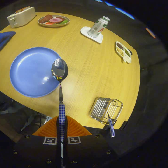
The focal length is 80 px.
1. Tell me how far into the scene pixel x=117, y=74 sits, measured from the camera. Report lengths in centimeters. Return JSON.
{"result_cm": 38.1}
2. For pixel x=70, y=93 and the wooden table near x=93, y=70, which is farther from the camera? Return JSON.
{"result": "wooden table near x=93, y=70"}
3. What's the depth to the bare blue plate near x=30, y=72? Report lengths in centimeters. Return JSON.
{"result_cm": 23.3}
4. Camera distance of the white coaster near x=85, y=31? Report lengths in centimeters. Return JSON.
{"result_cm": 35.0}
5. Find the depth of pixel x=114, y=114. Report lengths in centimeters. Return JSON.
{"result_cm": 35.8}
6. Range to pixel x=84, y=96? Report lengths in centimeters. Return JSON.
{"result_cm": 30.7}
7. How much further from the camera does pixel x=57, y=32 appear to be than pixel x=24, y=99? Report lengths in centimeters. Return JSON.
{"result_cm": 7.3}
